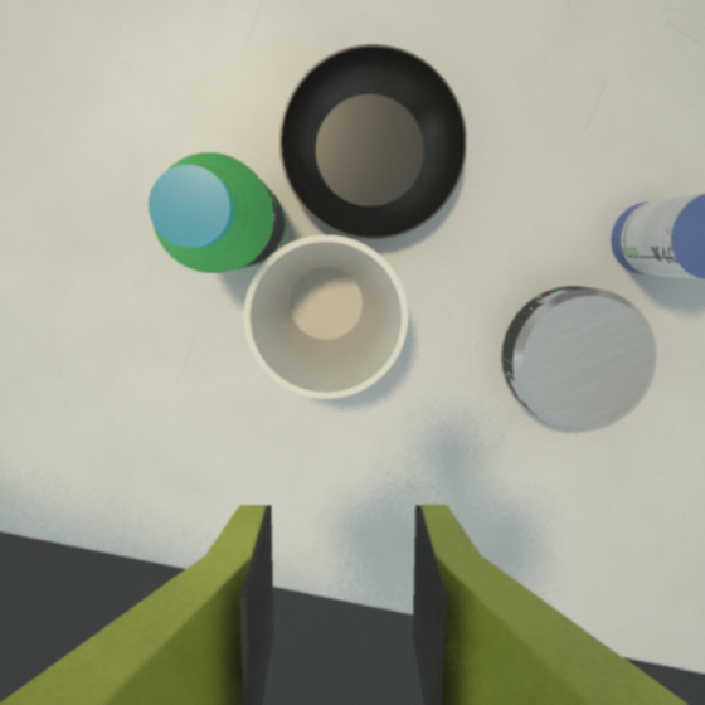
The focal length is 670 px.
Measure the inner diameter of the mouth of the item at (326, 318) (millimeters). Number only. 73
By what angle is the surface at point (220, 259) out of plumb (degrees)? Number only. 23
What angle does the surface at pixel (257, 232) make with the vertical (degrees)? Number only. 23
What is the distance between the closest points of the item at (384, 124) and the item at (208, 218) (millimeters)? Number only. 9
